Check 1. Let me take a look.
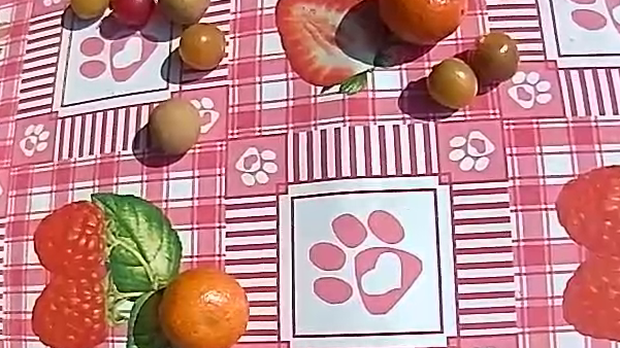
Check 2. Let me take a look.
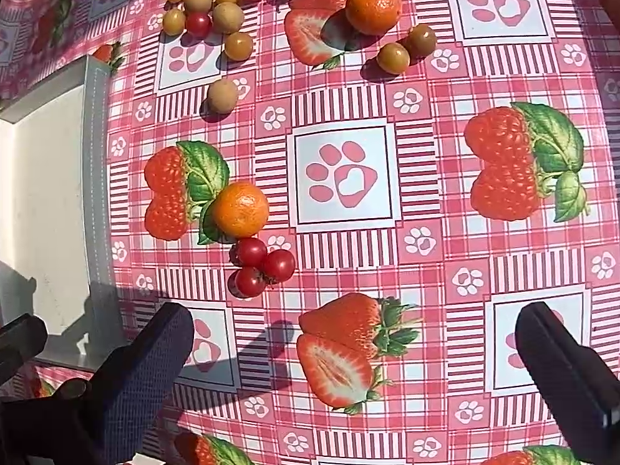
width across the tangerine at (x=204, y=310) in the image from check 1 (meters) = 0.038
